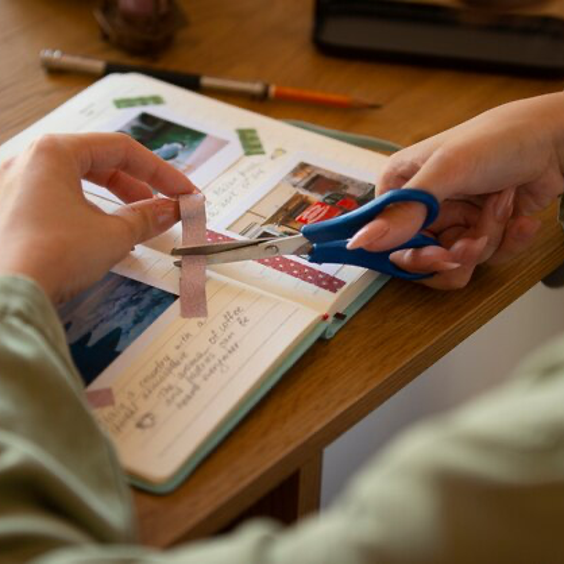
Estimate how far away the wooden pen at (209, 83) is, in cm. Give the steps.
Edges: (40, 59), (370, 109)
True span parallel to the image plane ≈ 32.1 cm
Span in pixels = √((370 - 40)² + (109 - 59)²) = 334 px
Focal length ≈ 1060 px
Distance = focal length × true span / span in pixels = 1060 × 32.1 / 334 = 101.9 cm
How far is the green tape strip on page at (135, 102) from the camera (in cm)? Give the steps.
Edges: (113, 103), (163, 99)
True span parallel to the image plane ≈ 4.6 cm
Span in pixels = √((163 - 113)² + (103 - 99)²) = 50 px
Distance = focal length × true span / span in pixels = 1060 × 4.6 / 50 = 97.5 cm
